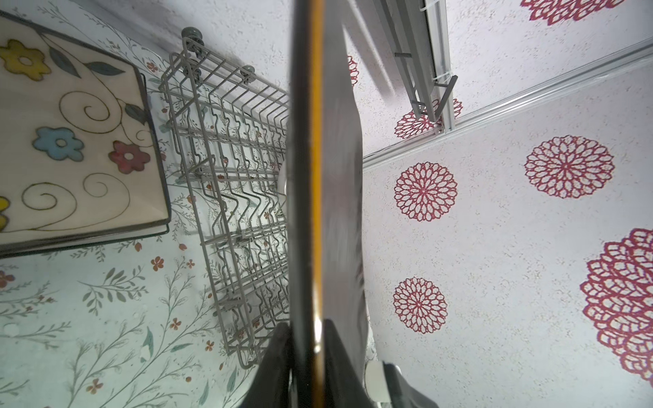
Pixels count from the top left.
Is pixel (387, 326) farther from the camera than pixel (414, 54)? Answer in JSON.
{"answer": true}
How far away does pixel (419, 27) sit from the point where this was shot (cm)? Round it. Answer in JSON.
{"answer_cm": 41}
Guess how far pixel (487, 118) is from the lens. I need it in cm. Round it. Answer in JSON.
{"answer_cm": 76}
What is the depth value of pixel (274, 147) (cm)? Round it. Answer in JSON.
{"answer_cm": 59}
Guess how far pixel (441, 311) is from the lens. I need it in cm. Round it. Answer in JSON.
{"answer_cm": 75}
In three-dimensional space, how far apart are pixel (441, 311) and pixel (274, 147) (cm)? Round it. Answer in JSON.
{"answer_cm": 73}
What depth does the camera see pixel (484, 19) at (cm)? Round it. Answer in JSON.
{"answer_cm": 46}
